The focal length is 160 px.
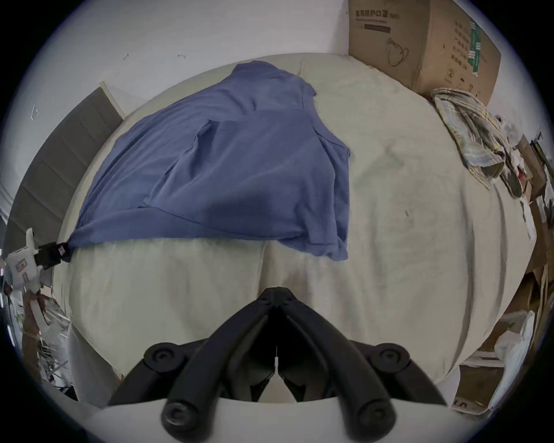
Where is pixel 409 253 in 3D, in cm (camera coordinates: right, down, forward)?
(11.8, 2.8, 11.2)

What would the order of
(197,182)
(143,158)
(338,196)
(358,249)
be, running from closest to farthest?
(358,249), (338,196), (197,182), (143,158)

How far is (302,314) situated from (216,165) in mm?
177

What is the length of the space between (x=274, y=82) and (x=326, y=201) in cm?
35.8

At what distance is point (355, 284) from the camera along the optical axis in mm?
112

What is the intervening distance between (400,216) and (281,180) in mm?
121

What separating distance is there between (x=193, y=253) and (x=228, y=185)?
0.079 meters

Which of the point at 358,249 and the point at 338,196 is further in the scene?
the point at 338,196

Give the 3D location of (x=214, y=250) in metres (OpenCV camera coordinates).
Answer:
(-0.060, 0.028, 0.149)

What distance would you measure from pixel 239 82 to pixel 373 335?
22.00 inches

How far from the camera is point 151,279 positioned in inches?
5.69

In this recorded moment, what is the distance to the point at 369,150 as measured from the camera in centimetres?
17.0

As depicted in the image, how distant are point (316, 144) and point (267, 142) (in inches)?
2.30

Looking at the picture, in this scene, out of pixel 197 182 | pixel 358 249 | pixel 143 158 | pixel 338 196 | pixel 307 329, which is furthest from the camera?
pixel 143 158

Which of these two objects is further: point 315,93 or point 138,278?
point 315,93

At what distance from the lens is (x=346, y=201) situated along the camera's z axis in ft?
0.467

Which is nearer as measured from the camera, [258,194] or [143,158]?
[258,194]

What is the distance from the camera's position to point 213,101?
29.3 cm

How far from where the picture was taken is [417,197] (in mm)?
134

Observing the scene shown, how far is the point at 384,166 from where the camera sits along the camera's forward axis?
15.6cm

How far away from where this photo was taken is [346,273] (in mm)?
116

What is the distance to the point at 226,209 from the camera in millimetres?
155

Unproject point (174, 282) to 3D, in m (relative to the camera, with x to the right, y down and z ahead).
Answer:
(-0.106, 0.063, 0.140)
